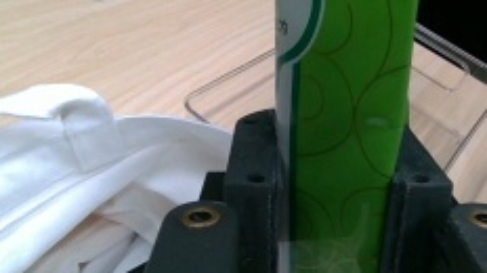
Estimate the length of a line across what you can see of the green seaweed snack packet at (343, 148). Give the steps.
Real size ≈ 2.1 cm
Edges: (281, 144), (398, 153)
Apparent size = √((398 − 281)² + (153 − 144)²) = 117 px
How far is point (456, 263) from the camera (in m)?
0.07
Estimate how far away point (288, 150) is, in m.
0.08
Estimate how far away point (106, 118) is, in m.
0.22
